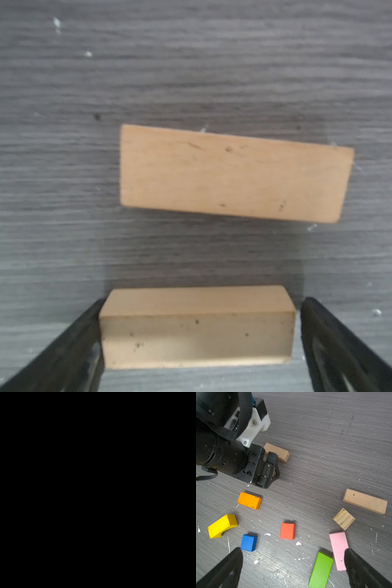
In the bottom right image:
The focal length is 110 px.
- How much is the distance from the tan bar near (365, 501) to the surface at (270, 477), in cm?
- 19.2 cm
- Tell me the distance from the viewpoint to the surface at (376, 556). I need it in cm.
- 20.3 cm
- Estimate the camera's range to the tan bar near (365, 501). I need it in cm.
- 21.9 cm
